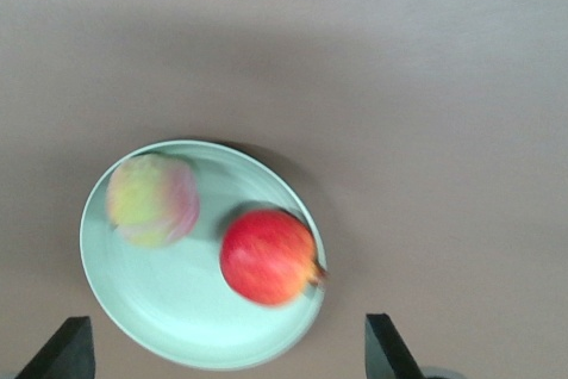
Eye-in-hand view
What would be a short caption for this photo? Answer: Pomegranate and peach on a plate
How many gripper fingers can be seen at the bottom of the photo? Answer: Two
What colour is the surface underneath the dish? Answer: Greyish beige
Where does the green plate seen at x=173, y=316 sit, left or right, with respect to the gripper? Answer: left
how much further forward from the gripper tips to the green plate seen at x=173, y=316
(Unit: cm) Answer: 28.0
